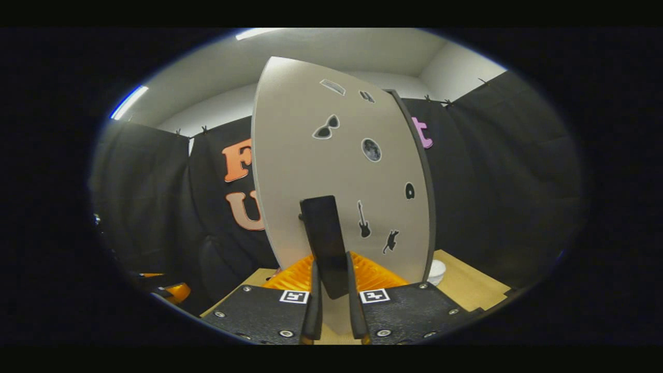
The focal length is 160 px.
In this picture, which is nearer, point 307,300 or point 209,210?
point 307,300

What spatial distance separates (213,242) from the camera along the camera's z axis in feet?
2.581

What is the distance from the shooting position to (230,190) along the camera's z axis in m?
0.830

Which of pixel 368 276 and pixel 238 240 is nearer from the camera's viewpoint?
pixel 368 276

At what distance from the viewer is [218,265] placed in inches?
32.11

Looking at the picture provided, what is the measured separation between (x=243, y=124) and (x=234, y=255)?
3.375 feet

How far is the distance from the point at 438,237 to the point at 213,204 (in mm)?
1524

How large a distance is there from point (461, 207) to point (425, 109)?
2.871 feet

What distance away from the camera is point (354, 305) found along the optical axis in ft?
0.203

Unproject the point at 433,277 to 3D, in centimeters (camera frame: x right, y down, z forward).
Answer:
(35.2, 30.9, 37.3)

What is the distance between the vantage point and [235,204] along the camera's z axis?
0.842 metres

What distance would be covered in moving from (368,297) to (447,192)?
42.63 inches

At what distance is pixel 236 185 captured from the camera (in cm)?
83.7

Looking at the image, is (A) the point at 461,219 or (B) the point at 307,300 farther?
(A) the point at 461,219

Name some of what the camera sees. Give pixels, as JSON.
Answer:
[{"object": "cabinet door", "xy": [342, 176]}]

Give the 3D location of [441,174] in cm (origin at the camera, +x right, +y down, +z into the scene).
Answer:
(73.0, -18.6, 83.1)

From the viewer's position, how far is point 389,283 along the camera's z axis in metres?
0.085

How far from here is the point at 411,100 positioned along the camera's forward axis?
822mm
